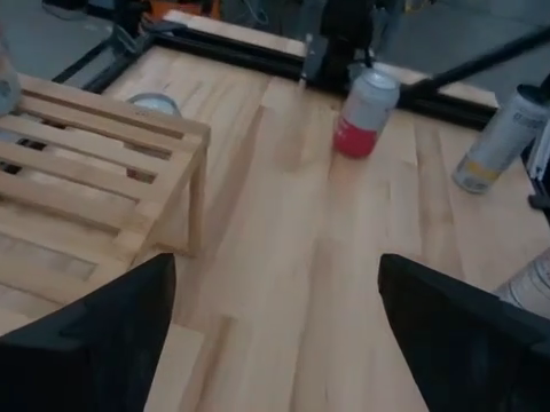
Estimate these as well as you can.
1. What distance is the surface at (79, 208) from the camera at? [mm] Just the number.
222
2. I'd like the distance from the camera to the surface at (308, 316). [mm] Just the number.
395
3. How far off is the surface at (499, 156) from whoever took this picture? [mm] Just the number.
546
4. Compute the norm of the vector from the surface at (316, 230) to the surface at (206, 296). [mm] Just the number.
170
